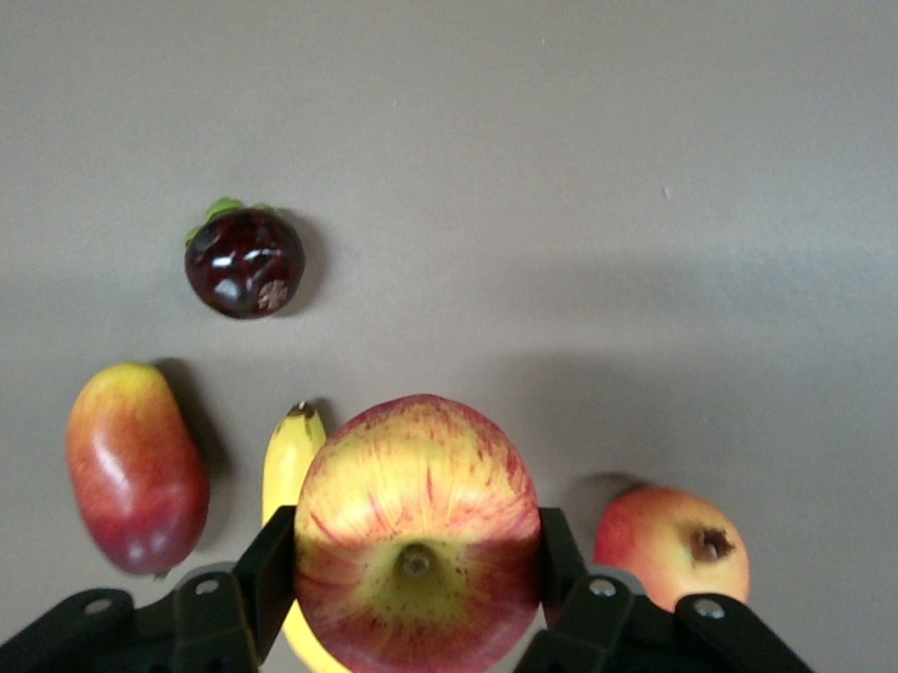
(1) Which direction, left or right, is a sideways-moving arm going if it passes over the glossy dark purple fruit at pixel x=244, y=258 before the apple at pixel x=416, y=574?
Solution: right
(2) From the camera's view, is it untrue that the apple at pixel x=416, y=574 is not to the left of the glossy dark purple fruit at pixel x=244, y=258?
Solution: no
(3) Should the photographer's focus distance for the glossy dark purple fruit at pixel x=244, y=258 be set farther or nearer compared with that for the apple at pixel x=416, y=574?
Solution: farther
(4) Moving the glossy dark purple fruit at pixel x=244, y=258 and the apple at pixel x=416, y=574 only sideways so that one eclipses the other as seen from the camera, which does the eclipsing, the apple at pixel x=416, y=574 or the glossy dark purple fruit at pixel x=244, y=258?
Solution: the apple
